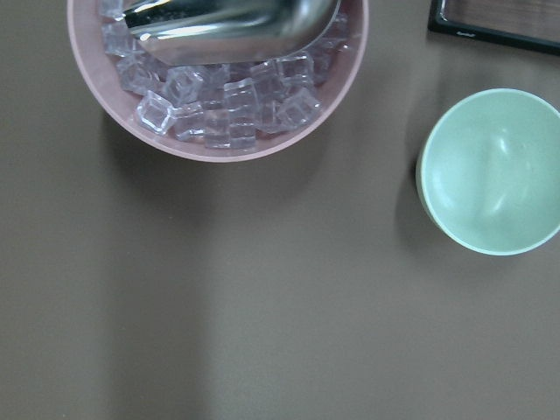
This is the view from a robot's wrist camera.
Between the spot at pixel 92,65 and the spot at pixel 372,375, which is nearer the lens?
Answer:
the spot at pixel 92,65
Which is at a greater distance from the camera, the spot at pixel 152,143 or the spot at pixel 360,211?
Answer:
the spot at pixel 360,211
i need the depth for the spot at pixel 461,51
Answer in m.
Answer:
0.375 m
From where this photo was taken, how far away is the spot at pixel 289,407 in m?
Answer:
0.373 m
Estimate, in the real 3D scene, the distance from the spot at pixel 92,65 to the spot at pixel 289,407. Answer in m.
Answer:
0.328 m
